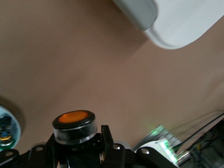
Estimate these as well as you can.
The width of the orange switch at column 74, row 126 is 0.034 meters.
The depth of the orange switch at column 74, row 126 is 0.121 meters.
